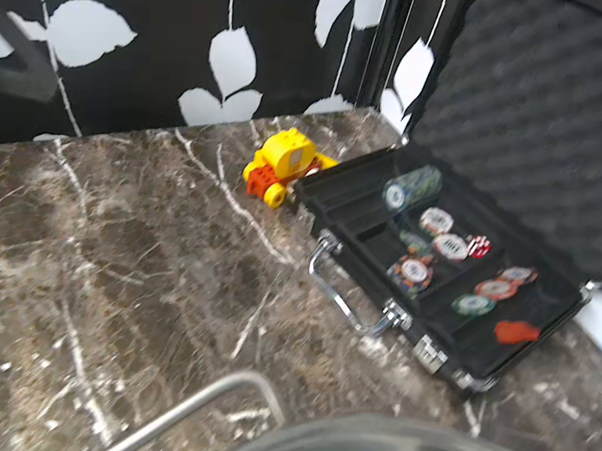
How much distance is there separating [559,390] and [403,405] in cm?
16.8

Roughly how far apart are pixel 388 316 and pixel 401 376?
0.179 feet

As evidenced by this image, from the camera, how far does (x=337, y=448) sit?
174mm

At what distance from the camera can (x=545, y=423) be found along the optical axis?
1.251 ft

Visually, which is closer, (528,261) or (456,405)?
(456,405)

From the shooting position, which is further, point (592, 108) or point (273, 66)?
point (273, 66)

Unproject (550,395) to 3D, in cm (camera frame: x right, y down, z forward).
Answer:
(24.2, 15.7, 40.5)

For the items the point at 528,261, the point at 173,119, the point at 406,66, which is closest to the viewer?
the point at 528,261

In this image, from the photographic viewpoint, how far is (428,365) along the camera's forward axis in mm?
387

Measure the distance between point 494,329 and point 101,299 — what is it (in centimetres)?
40.3

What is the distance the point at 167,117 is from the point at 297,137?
25.2cm

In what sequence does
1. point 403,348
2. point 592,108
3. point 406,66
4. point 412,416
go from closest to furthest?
point 412,416 → point 403,348 → point 592,108 → point 406,66

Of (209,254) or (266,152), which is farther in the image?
(266,152)

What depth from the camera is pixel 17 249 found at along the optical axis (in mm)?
397

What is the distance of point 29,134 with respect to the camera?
22.02 inches

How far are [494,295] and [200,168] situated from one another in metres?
0.38

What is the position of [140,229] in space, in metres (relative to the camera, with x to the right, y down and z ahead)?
(-0.185, 0.006, 0.451)

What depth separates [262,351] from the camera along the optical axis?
1.222 feet

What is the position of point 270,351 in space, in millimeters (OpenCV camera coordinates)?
(-30, 114, 375)

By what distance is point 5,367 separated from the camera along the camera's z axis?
311 millimetres

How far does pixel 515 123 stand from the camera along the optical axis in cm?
49.9

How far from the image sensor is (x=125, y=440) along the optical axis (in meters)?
0.29

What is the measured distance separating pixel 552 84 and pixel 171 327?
0.45 metres
